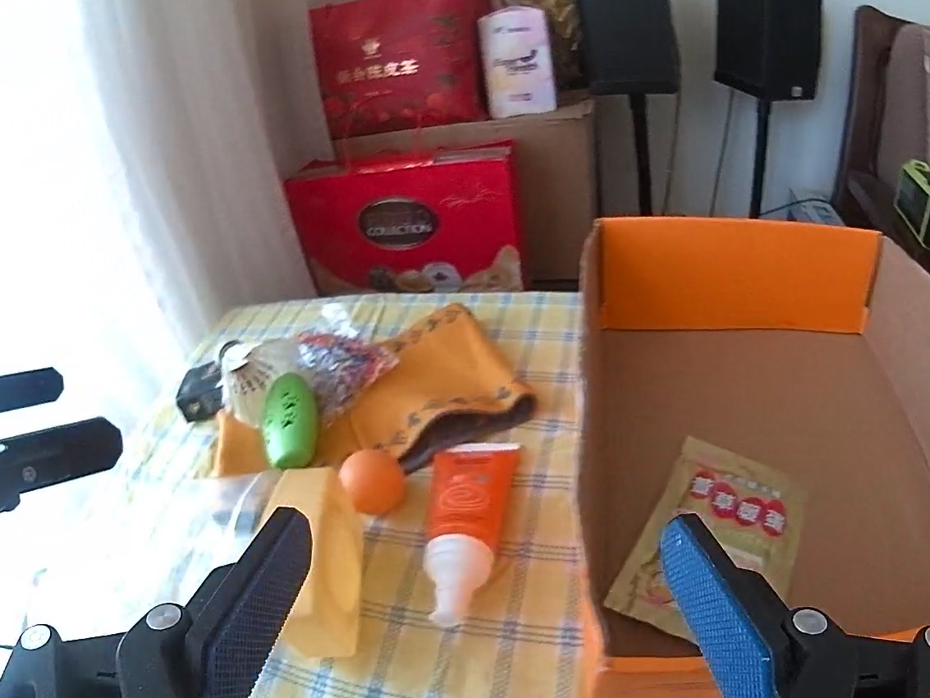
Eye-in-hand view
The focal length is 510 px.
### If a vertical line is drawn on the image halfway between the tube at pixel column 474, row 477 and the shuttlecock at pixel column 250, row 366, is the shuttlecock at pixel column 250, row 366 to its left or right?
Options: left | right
left

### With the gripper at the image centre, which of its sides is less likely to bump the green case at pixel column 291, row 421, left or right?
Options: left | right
right

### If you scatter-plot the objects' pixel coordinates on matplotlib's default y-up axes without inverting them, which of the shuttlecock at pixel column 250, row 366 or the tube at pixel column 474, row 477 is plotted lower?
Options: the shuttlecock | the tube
the shuttlecock

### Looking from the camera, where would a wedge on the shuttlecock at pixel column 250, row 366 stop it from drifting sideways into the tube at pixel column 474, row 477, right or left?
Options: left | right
right

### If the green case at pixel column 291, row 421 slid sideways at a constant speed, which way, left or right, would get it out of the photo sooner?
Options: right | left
left

